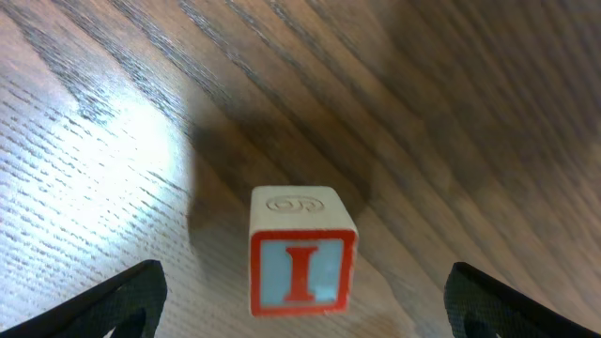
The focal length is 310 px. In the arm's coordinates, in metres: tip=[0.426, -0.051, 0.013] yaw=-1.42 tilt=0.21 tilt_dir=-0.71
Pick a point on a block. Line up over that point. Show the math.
Block: at (303, 230)
Where the gripper would land: (299, 277)
Gap right in the picture ≈ 0.000 m
Gap up in the picture ≈ 0.021 m
Picture right, in the arm's axes = (cos(yaw), sin(yaw)) = (cos(-1.42), sin(-1.42)) = (0.150, -0.989)
Picture up, in the arm's axes = (-sin(yaw), cos(yaw)) = (0.989, 0.150)
Move = gap right × picture right + gap up × picture up = 0.000 × (0.150, -0.989) + 0.021 × (0.989, 0.150) = (0.021, 0.003) m
New position = tip + move = (0.426, -0.051) + (0.021, 0.003) = (0.447, -0.048) m
Length of the move = √(0.021² + 0.003²) = 0.021 m
Lined up before moving (within 0.02 m)? 0.021 ≥ 0.02, so no
